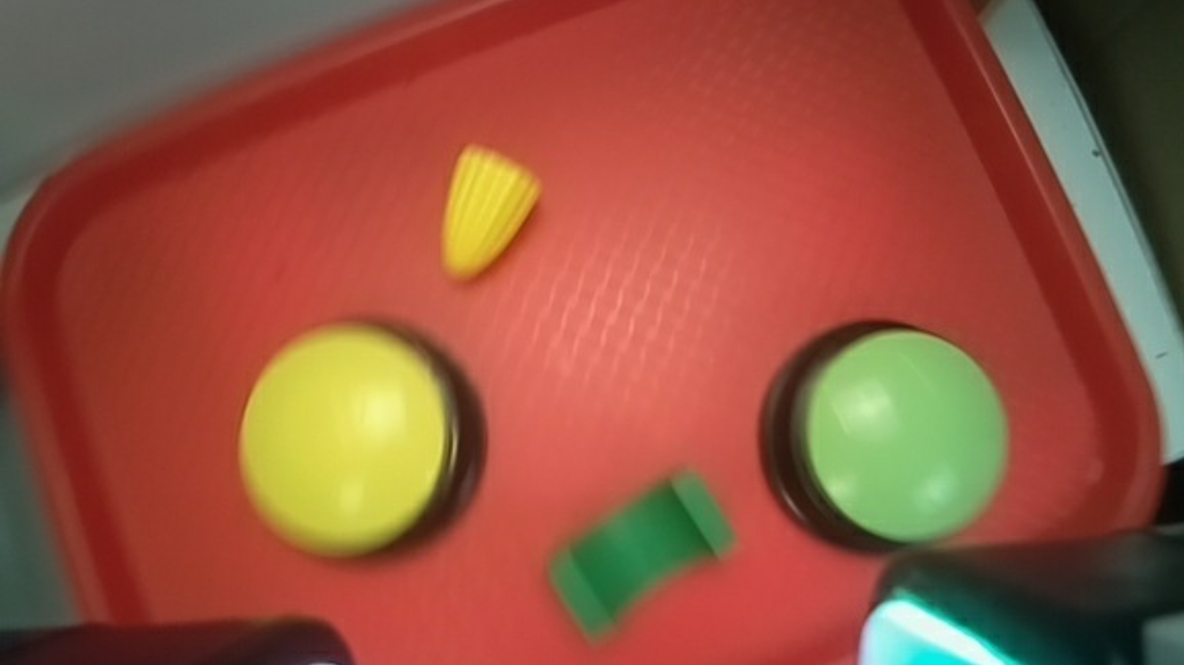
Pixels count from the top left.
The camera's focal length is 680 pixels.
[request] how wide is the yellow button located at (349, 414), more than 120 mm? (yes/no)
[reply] No.
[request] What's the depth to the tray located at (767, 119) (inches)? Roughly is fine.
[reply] 11 in.
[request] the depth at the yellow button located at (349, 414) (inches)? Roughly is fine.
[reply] 9 in.
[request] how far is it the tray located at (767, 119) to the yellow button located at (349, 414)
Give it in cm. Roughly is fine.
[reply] 20 cm.
